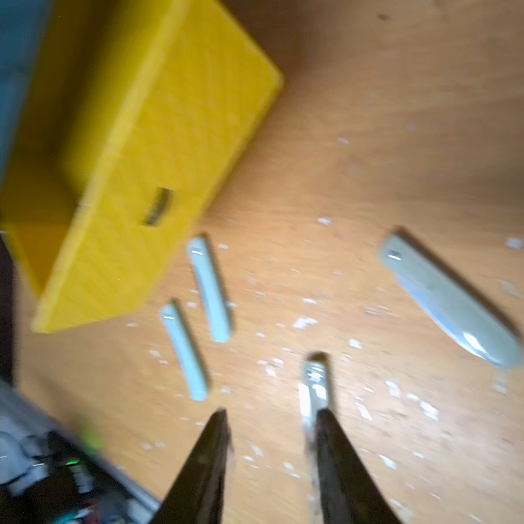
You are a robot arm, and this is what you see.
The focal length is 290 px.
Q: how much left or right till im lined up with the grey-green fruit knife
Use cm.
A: right by 11.7 cm
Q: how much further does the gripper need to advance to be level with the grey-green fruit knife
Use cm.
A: 9.1 cm
